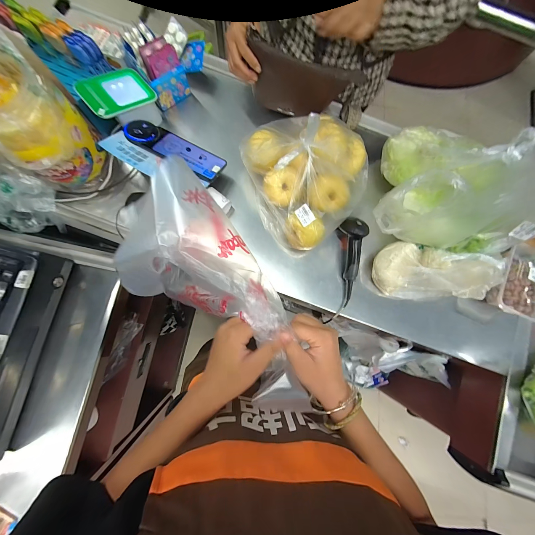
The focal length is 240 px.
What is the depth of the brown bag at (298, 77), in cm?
56.0
